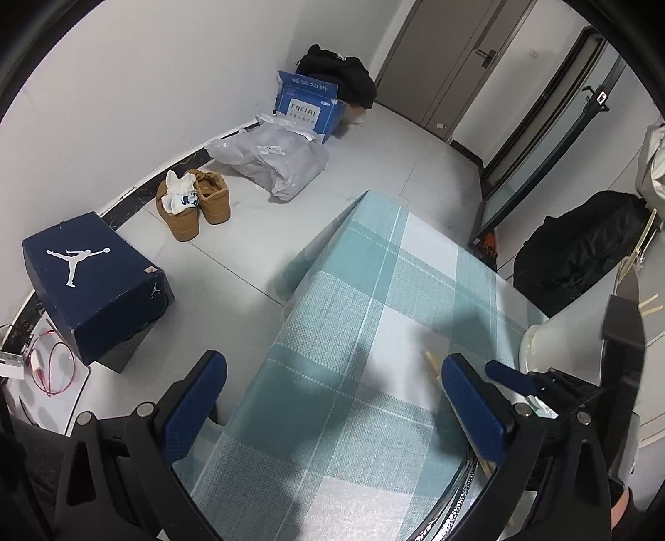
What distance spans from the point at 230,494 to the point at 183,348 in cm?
40.1

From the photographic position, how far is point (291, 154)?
2.118 feet

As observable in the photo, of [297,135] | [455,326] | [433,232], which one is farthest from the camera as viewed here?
[297,135]

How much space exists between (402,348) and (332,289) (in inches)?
2.38

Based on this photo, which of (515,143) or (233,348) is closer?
(233,348)

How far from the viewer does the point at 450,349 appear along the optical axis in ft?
0.568

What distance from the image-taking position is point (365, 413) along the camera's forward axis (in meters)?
0.131

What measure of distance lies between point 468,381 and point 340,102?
98.3cm

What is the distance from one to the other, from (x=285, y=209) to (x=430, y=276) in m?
0.550

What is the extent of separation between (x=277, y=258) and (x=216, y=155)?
1.109 ft

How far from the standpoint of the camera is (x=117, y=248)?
344 millimetres

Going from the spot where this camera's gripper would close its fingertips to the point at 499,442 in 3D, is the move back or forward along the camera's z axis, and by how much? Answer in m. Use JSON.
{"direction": "back", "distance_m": 0.076}

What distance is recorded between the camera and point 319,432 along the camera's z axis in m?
0.118

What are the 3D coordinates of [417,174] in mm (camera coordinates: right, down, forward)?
(400, -517, 1080)

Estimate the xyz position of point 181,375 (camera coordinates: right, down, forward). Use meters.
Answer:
(-0.274, 0.165, 0.388)

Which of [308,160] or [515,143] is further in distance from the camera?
[515,143]

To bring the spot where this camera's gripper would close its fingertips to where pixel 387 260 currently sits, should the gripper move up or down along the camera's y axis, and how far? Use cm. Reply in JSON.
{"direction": "up", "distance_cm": 5.3}

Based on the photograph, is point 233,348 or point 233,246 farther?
point 233,246

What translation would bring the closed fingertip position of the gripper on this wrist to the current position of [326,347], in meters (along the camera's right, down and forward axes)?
(-0.003, 0.001, 0.014)

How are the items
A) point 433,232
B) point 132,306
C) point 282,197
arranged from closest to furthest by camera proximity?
point 433,232, point 132,306, point 282,197

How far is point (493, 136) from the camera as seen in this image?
1.380 m

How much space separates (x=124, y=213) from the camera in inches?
18.58

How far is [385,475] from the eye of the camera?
4.50 inches

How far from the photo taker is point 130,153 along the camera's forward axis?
15.85 inches

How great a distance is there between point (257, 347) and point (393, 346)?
0.366 m

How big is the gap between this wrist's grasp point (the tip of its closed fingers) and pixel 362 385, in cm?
3.1

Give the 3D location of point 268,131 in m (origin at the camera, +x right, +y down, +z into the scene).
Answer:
(-0.200, -0.478, 0.683)
